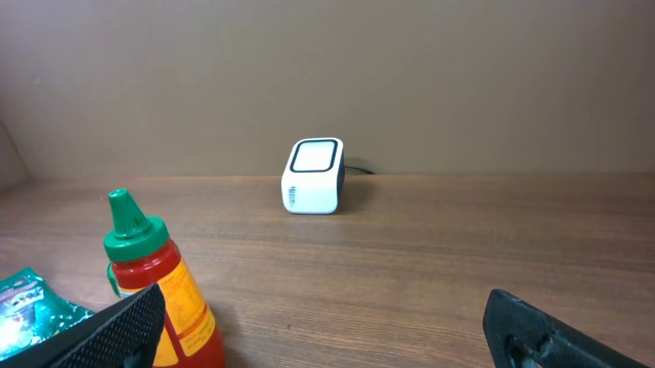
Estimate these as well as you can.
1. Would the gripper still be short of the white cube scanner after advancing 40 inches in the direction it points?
no
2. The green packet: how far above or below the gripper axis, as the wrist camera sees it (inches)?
down by 8.1 inches
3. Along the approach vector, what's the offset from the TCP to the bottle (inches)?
4.1 inches
